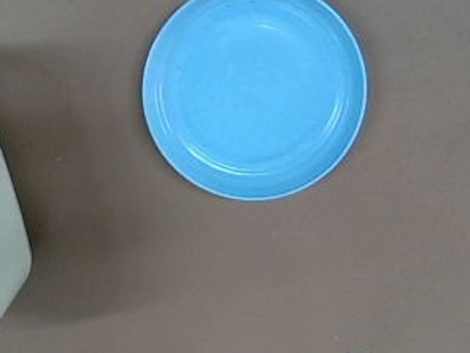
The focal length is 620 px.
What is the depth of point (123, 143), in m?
0.58
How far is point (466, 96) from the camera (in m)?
0.57
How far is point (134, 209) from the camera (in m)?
0.60
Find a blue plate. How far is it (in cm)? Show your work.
Location: (254, 73)
Endpoints: (143, 89), (367, 89)
Apparent span = 367 - 143 = 224 px
Real span ≈ 20.0 cm
Distance from the camera = focal length × real span / apparent span = 620 × 20.0 / 224 = 55.4 cm
